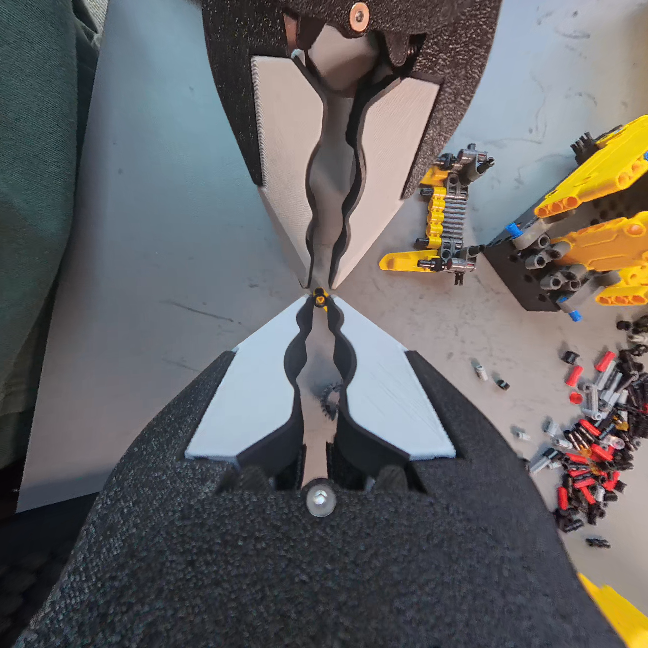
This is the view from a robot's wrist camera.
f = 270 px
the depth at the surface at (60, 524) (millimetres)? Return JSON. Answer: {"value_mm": 160}
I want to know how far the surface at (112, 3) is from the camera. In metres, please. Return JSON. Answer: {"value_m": 0.157}
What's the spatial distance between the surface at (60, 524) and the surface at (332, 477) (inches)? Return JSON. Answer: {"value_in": 6.4}
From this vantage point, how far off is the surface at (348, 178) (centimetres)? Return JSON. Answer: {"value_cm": 17.8}
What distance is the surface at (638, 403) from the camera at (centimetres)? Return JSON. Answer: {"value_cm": 20.3}
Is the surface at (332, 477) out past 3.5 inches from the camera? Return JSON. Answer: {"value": true}
